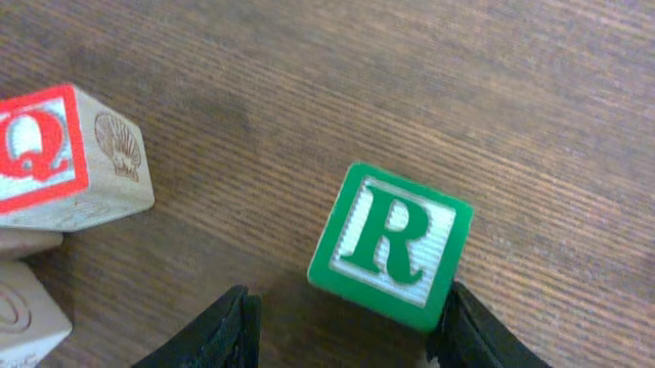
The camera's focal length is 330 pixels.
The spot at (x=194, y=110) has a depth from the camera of 115 millimeters.
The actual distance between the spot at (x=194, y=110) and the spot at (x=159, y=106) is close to 13 millimeters.
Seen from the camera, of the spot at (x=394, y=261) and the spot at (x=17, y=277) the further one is the spot at (x=17, y=277).
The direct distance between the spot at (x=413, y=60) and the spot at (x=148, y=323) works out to 122 millimeters.
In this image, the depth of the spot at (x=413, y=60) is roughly 116 millimeters.
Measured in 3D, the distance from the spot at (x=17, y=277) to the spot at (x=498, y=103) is 161 millimeters.
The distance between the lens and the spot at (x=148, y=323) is 102 millimeters.
